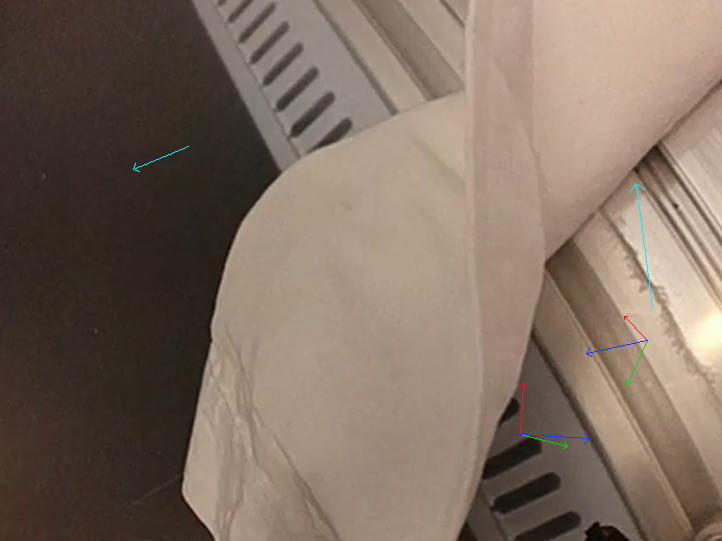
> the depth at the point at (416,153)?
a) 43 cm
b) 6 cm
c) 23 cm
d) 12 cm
d) 12 cm
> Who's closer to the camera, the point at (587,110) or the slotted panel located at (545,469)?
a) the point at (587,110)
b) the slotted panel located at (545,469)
a) the point at (587,110)
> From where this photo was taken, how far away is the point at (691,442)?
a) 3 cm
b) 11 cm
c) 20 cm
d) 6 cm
b) 11 cm
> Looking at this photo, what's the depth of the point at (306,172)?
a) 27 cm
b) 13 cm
b) 13 cm
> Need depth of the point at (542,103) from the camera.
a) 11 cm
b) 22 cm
a) 11 cm
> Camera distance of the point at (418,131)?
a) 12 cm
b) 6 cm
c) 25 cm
a) 12 cm
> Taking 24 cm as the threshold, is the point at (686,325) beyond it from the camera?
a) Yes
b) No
b) No
